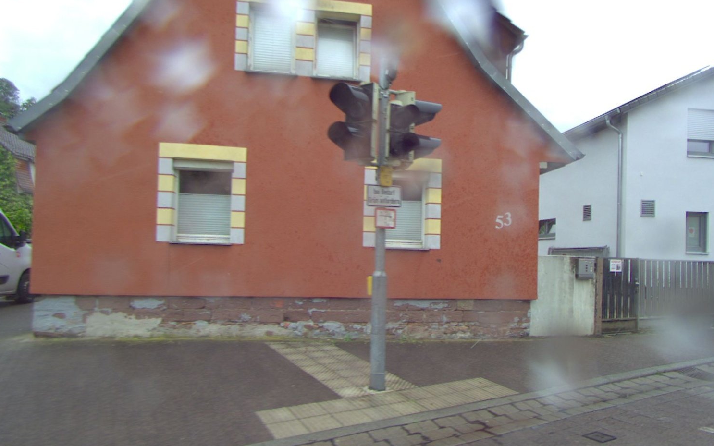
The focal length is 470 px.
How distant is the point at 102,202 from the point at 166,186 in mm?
899

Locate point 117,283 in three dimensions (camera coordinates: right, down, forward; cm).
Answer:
(-341, 83, 683)

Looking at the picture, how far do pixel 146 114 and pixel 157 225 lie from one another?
61.0 inches

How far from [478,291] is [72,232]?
610 centimetres

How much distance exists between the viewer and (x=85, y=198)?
22.4 feet

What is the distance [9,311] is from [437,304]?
817 centimetres

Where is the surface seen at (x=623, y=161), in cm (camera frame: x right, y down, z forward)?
(815, -181, 1429)

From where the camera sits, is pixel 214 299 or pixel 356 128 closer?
pixel 356 128

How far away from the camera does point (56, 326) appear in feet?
22.1

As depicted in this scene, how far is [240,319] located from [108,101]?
140 inches

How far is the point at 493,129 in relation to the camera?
25.3ft

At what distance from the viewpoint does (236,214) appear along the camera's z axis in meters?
7.11

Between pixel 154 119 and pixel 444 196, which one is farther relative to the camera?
pixel 444 196

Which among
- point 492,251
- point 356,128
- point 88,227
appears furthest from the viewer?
point 492,251

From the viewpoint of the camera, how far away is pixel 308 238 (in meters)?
7.25

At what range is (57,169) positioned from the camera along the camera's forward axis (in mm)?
6810

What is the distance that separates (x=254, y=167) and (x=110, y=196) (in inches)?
81.1

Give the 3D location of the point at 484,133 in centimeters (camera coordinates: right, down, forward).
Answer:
(208, -141, 772)

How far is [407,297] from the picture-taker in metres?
7.47

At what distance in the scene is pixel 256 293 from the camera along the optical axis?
709 centimetres

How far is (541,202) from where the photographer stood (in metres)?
19.2

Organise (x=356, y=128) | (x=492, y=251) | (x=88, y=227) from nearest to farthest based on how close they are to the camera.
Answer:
1. (x=356, y=128)
2. (x=88, y=227)
3. (x=492, y=251)

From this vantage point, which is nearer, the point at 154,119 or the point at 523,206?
the point at 154,119
